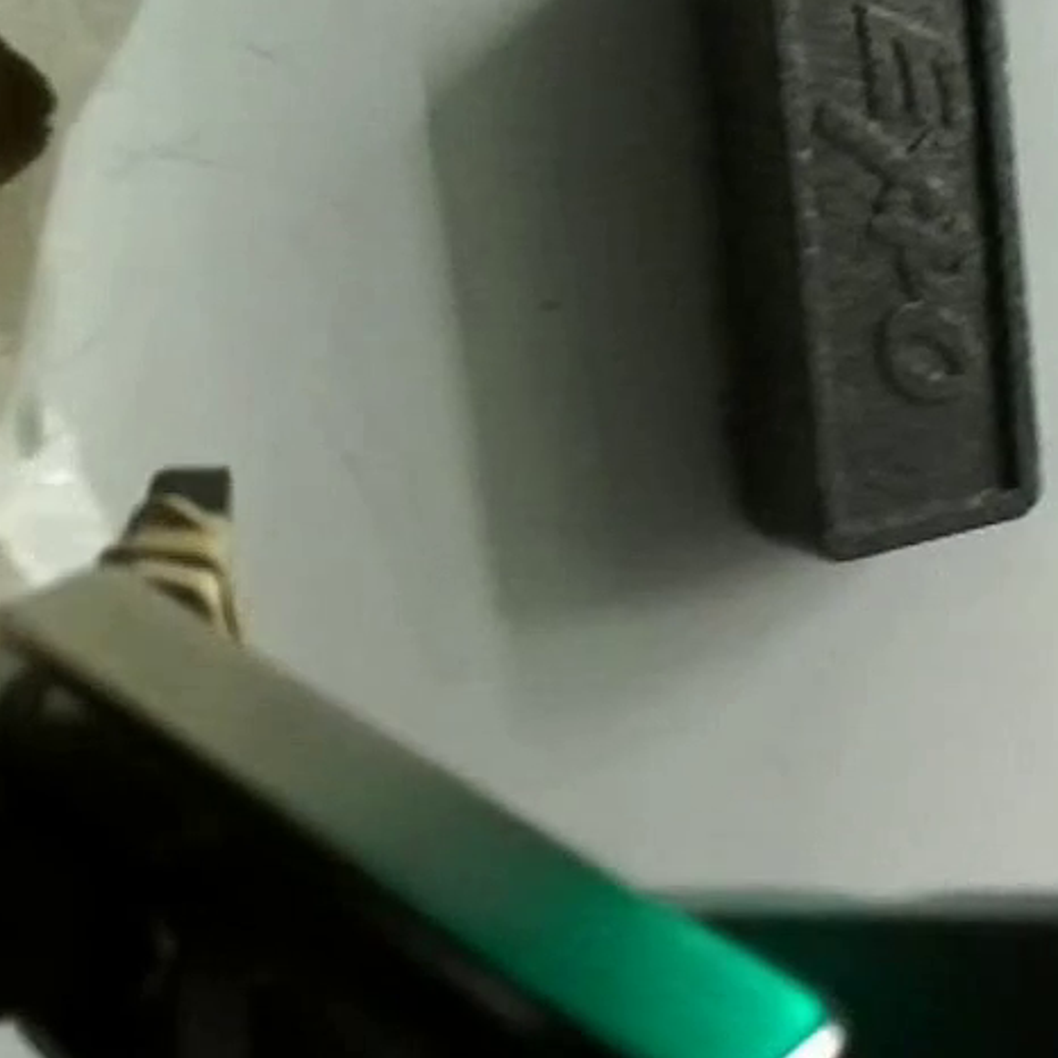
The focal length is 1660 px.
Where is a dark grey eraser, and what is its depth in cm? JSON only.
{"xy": [882, 425], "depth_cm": 30.7}
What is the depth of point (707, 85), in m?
0.319
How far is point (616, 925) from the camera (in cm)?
8.3
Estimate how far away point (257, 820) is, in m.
0.091
